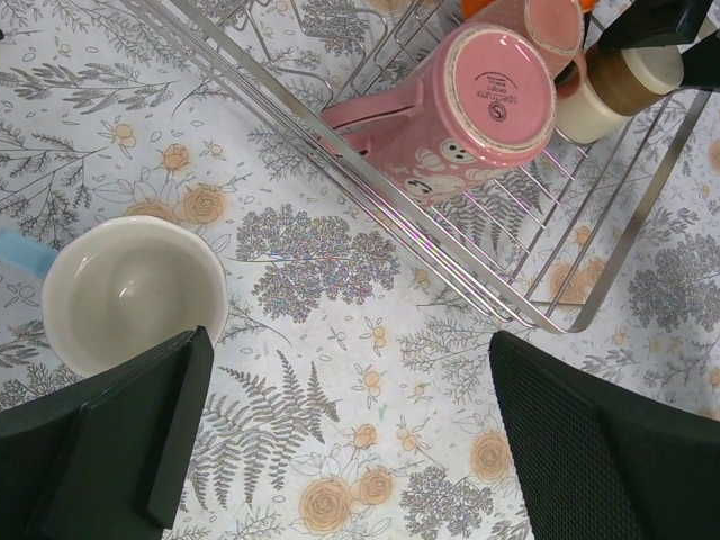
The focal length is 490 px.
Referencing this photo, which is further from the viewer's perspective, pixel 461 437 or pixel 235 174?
pixel 461 437

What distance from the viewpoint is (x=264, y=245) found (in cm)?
36.4

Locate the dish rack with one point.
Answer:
(460, 281)

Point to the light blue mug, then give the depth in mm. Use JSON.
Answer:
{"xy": [134, 293], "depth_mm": 300}

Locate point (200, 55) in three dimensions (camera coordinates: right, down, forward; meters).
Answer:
(-0.121, -0.162, 0.363)

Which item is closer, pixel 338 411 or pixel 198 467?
pixel 198 467

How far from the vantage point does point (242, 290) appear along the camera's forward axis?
35.4 cm

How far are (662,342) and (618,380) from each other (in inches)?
2.82

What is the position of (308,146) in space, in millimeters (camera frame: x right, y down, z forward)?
(-40, -95, 372)

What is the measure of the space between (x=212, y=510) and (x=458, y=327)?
0.770ft

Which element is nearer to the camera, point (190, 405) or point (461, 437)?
point (190, 405)

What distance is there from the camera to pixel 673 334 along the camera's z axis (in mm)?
499

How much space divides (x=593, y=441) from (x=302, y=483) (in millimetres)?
308

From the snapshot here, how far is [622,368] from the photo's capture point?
0.470m

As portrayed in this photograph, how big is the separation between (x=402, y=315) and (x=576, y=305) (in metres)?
0.181

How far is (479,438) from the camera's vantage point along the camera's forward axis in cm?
40.7

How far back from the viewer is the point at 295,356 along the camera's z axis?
0.361 m

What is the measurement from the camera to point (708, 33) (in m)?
0.401

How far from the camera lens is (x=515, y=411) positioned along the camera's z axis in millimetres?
125
